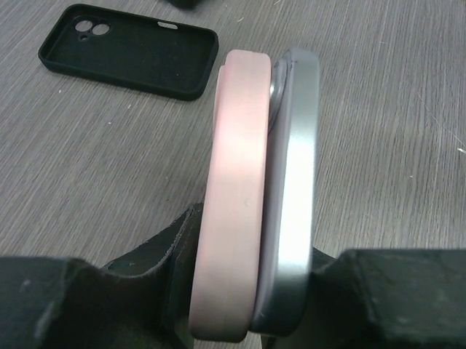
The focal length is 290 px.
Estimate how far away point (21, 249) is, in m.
0.195
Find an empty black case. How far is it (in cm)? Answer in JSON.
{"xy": [131, 51], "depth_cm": 26.0}
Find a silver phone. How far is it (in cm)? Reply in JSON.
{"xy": [295, 182], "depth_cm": 7.2}
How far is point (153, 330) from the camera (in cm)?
6.2
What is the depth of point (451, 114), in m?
0.247
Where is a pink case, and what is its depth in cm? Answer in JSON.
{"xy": [233, 182], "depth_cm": 7.1}
